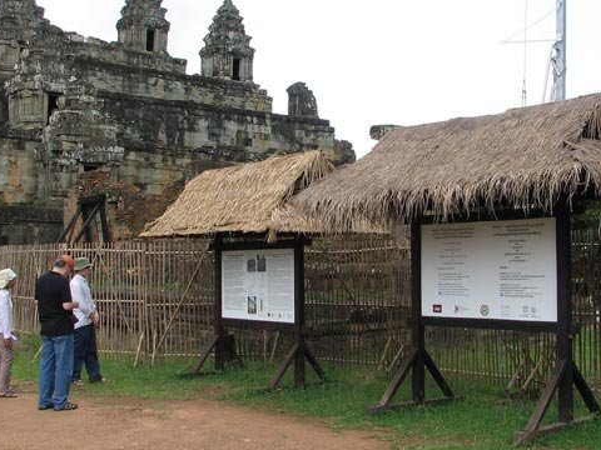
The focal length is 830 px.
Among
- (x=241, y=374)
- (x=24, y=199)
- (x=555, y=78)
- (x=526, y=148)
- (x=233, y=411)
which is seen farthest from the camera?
(x=24, y=199)

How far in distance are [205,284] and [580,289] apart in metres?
6.08

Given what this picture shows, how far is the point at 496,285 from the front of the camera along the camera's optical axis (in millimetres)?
8272

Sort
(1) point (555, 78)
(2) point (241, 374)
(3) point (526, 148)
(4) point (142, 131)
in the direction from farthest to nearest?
(4) point (142, 131), (1) point (555, 78), (2) point (241, 374), (3) point (526, 148)

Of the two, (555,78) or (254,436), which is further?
(555,78)

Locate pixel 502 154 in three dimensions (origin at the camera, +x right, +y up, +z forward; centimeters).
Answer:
(197, 69, 801)

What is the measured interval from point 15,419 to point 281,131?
23.0 m

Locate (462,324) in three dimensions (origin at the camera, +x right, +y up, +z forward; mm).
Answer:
(1685, -1034, 8571)

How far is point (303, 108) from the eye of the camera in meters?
33.7

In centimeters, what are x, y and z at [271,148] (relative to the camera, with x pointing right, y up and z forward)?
(-110, 288, 3086)

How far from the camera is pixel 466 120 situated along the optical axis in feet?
29.8

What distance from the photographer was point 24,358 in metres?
13.6

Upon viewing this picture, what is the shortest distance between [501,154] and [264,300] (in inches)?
159

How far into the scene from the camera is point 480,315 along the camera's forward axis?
8.41 m

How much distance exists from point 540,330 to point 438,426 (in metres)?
1.40

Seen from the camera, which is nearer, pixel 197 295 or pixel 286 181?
pixel 286 181

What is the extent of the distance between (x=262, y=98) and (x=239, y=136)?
14.2 ft

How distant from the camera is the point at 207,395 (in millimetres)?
10380

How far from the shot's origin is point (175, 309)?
12.5m

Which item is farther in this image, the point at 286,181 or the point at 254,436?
the point at 286,181

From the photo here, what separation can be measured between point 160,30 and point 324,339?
25.0 m

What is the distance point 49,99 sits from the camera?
24.2 meters

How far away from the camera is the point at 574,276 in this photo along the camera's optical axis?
9.10m
